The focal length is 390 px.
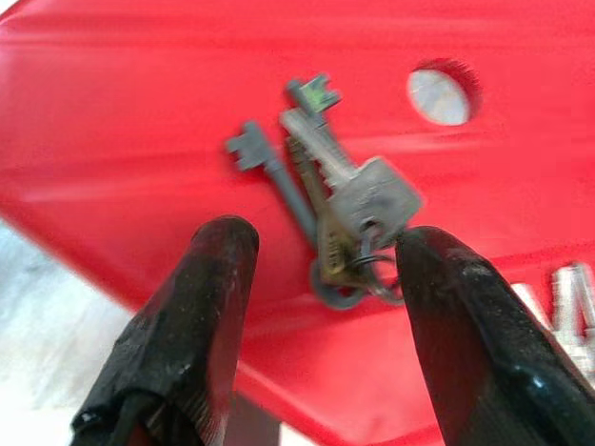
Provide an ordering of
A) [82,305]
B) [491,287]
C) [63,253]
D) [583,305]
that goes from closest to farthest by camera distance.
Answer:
[491,287] < [63,253] < [583,305] < [82,305]

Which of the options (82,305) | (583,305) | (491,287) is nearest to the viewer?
(491,287)

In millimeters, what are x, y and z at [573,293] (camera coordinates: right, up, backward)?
(104, -26, -145)

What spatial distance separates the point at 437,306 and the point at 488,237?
0.090 metres

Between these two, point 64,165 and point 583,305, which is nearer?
point 64,165

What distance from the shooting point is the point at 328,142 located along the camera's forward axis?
0.438 feet

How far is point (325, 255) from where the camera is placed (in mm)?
120

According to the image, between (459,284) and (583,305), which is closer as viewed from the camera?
(459,284)

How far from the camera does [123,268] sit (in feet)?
0.389

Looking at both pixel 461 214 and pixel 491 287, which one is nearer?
pixel 491 287

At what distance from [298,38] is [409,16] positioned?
0.052m

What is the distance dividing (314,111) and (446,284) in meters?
0.089

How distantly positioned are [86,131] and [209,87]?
0.044 meters

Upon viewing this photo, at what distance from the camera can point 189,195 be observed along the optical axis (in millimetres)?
127

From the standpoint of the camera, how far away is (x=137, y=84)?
12.8 cm

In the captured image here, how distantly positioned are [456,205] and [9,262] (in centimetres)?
52.7

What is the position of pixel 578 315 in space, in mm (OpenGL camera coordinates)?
(104, -34, -142)

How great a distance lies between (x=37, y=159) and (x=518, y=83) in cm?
18.9

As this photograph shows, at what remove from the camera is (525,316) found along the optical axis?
0.061 metres

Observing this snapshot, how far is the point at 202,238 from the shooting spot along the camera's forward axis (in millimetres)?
80

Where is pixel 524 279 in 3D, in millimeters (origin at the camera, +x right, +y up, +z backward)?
(87, -22, -147)

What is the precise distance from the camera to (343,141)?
0.481 ft

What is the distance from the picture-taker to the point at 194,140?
0.130 m
